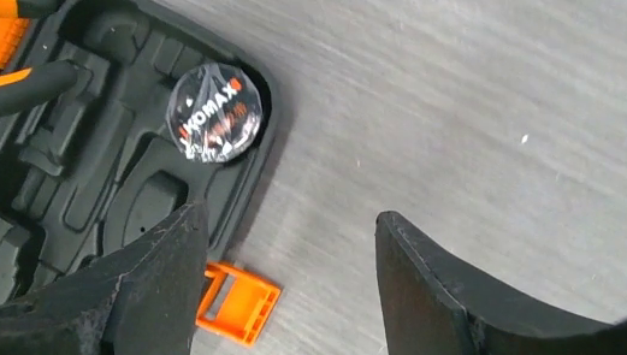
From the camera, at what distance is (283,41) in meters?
0.304

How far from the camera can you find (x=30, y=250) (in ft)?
0.984

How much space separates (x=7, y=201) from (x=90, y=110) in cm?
7.7

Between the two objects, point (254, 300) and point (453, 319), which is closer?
point (453, 319)

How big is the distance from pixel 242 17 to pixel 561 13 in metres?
0.181

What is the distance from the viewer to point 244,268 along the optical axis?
30.3cm

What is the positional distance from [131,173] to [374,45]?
160mm

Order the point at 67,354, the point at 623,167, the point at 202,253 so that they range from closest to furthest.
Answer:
the point at 67,354
the point at 202,253
the point at 623,167

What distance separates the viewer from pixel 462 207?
0.291 metres

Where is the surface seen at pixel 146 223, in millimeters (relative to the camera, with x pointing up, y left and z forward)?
(-25, 93, 288)

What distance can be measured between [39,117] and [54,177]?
1.48 inches

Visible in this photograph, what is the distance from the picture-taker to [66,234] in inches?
12.09

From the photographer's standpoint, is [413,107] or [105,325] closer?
[105,325]

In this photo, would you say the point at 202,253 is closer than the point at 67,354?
No

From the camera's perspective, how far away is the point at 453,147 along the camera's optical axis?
29.2cm

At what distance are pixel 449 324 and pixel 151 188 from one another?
0.240 m

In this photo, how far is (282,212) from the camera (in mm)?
301

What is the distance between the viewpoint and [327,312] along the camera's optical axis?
0.297 m

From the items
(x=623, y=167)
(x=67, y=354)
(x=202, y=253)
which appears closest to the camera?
(x=67, y=354)

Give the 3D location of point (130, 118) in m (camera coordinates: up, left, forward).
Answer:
(0.035, 0.109, 0.307)

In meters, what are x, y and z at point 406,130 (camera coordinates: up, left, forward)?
(0.027, -0.052, 0.295)

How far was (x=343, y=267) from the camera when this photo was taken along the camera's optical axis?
0.297 metres

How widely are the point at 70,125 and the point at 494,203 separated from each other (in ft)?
0.788
